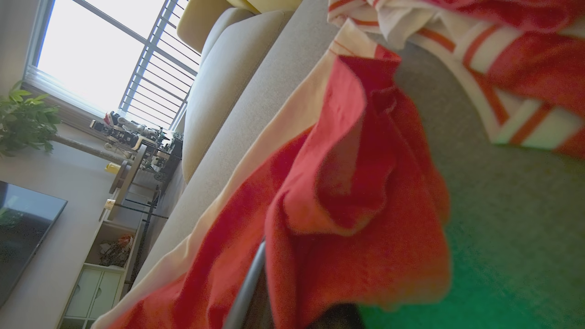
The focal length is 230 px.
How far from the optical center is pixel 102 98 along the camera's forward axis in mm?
3007

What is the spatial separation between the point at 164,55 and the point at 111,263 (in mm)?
2531

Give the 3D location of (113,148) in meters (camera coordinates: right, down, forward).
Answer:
(-1.935, -0.170, 2.412)

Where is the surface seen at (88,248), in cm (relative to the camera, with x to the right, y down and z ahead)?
(-179.4, 74.7, 194.1)

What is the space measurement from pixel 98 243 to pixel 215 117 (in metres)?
2.348

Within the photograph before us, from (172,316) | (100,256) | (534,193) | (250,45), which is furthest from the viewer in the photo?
(100,256)

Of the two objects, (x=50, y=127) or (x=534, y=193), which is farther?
(x=50, y=127)

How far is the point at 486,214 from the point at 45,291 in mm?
2818

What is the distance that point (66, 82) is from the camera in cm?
279.6

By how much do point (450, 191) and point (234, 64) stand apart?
64.2 cm

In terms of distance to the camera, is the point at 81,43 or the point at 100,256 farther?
the point at 81,43

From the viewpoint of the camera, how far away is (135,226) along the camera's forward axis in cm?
219.4

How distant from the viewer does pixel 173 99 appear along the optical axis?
3.277 m

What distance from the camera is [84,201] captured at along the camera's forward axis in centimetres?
237.9

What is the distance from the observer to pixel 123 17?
263.3 cm

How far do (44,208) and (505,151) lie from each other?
3200 mm

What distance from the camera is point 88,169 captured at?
264.6 cm

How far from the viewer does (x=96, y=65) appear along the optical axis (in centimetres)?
279.7

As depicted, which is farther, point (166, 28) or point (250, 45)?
point (166, 28)

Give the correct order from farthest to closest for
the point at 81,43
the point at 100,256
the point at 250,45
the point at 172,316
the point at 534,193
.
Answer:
1. the point at 81,43
2. the point at 100,256
3. the point at 250,45
4. the point at 172,316
5. the point at 534,193

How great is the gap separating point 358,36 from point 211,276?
0.496 feet

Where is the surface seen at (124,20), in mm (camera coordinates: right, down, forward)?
(-2025, -1746, 2655)

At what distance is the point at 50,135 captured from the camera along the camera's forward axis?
241.0 centimetres
